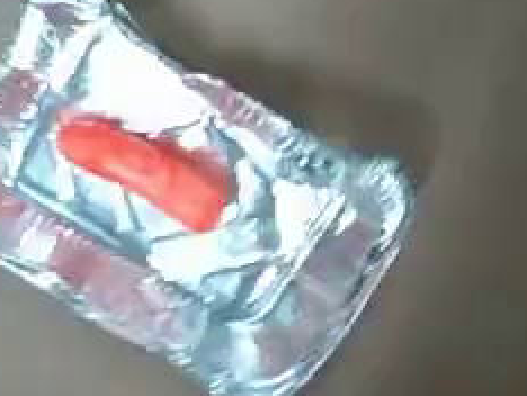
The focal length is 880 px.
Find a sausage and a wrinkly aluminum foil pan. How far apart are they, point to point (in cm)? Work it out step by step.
Sausage: at (145, 167), depth ≈ 45.3 cm
Wrinkly aluminum foil pan: at (176, 217), depth ≈ 46.2 cm
Offset in the image plane ≈ 3.0 cm
Depth offset = 46.2 - 45.3 = 0.9 cm
Total distance = sqrt(offset in the image plane^2 + depth offset^2) = sqrt(3.0^2 + 0.9^2) = 3.1 cm
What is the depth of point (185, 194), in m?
0.458
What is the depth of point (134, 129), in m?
0.446
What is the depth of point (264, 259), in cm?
47.6
